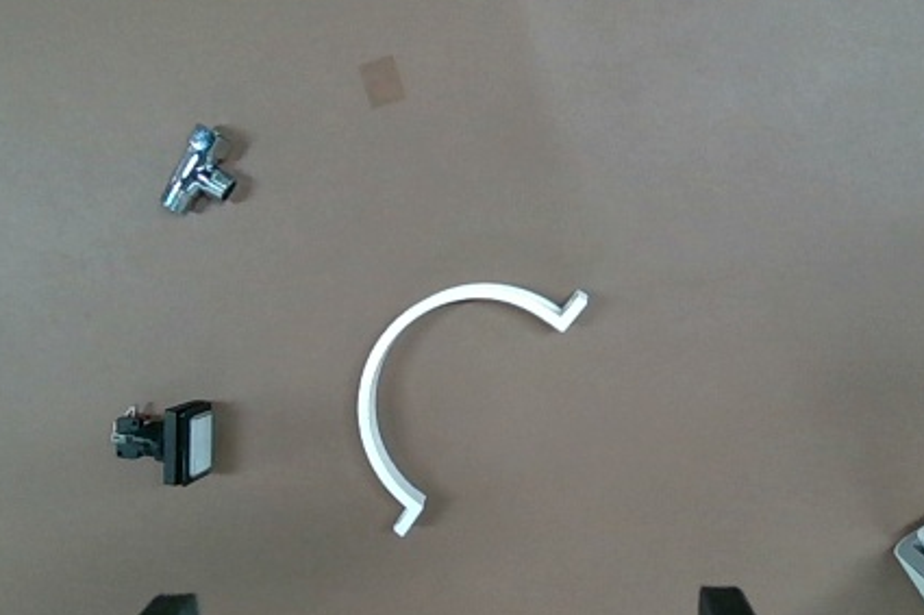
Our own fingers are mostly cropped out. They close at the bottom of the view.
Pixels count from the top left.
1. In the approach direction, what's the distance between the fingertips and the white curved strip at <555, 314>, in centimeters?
38.2 centimeters
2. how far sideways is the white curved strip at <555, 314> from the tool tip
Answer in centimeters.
4.1 centimeters right
